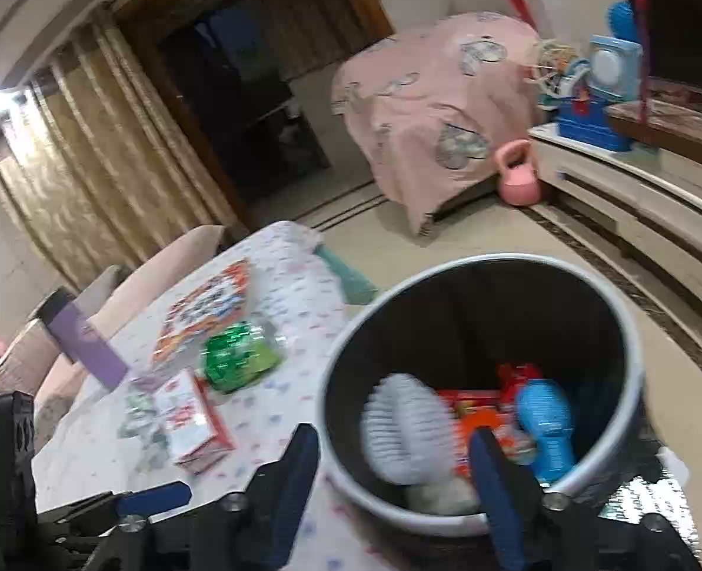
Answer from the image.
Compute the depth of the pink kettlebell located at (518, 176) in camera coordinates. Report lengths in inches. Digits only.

49.2

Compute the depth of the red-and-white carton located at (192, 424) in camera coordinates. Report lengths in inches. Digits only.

10.5

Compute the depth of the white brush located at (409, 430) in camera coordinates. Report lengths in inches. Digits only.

8.8

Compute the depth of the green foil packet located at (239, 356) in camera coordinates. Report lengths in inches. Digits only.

12.8

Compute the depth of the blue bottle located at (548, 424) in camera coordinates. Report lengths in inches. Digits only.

8.6

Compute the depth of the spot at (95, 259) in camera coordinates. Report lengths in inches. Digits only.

86.9

